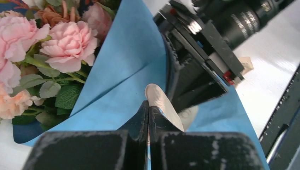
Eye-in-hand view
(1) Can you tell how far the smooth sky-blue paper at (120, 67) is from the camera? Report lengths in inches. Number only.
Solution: 8.0
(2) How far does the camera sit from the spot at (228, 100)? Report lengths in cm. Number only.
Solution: 22.3
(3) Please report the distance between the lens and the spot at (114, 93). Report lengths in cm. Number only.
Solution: 20.4
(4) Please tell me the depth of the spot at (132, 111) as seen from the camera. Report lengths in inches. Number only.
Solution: 8.7
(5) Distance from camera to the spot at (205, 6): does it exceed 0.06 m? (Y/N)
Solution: Y.
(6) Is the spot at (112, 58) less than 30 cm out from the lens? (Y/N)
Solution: Y.
